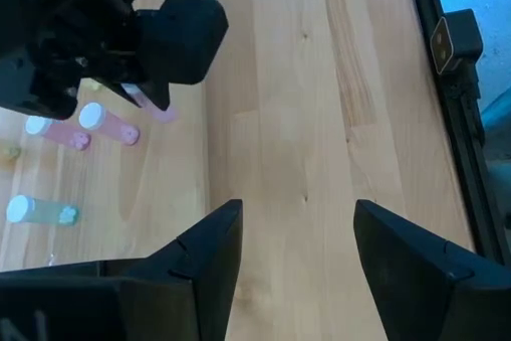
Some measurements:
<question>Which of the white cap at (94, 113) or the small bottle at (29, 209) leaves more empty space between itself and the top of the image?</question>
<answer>The small bottle.</answer>
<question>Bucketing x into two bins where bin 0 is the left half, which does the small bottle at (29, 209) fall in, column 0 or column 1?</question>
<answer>Column 0.</answer>
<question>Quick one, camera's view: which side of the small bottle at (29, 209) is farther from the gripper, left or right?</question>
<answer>Left.</answer>
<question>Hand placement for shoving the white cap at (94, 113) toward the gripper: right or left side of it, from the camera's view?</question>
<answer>Left.</answer>
